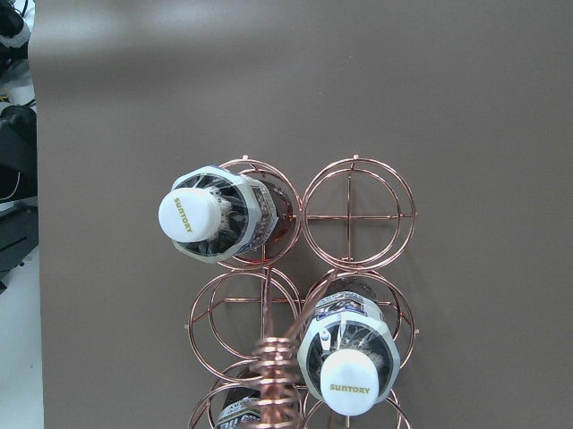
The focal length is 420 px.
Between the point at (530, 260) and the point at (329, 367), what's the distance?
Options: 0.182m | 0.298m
0.298m

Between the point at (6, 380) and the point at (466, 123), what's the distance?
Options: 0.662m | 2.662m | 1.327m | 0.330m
0.662m

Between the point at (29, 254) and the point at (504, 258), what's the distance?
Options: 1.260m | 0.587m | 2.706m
0.587m

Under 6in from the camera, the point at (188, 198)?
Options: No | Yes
No

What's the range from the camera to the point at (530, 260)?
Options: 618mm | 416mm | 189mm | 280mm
416mm

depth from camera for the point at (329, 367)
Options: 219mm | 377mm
219mm

